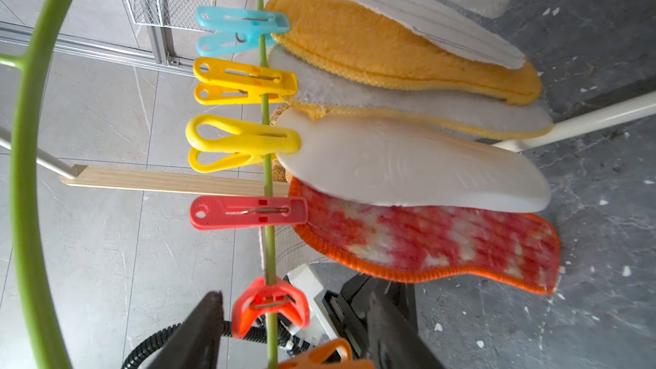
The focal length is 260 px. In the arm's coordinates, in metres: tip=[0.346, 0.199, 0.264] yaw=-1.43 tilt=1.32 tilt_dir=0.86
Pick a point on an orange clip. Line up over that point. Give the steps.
Orange clip: pixel (263, 298)
Where the gripper would land: (654, 287)
Offset right in the image ≈ -0.024 m
Offset up in the image ≈ -0.001 m
Image right, in the arm's axes = (cos(yaw), sin(yaw)) = (cos(-1.43), sin(-1.43)) = (0.140, -0.990)
Image up, in the arm's axes = (-sin(yaw), cos(yaw)) = (0.990, 0.140)
Move = offset right · image right + offset up · image up = -0.024 · (0.140, -0.990) + (-0.001) · (0.990, 0.140) = (-0.004, 0.024) m
New position = tip + move = (0.346, 0.199) + (-0.004, 0.024) = (0.342, 0.223) m
Distance to move = √((-0.004)² + 0.024²) = 0.024 m
Lined up already (within 0.02 m)? 0.024 ≥ 0.02, so no
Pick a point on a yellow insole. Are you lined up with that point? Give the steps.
Yellow insole: pixel (347, 39)
Where the gripper would land: (654, 287)
Offset right in the image ≈ -0.020 m
Offset up in the image ≈ 0.142 m
Image right, in the arm's axes = (cos(yaw), sin(yaw)) = (cos(-1.43), sin(-1.43)) = (0.140, -0.990)
Image up, in the arm's axes = (-sin(yaw), cos(yaw)) = (0.990, 0.140)
Move = offset right · image right + offset up · image up = -0.020 · (0.140, -0.990) + 0.142 · (0.990, 0.140) = (0.138, 0.040) m
New position = tip + move = (0.346, 0.199) + (0.138, 0.040) = (0.484, 0.239) m
Distance to move = √(0.138² + 0.040²) = 0.144 m
Lined up (within 0.02 m)? 0.144 ≥ 0.02, so no
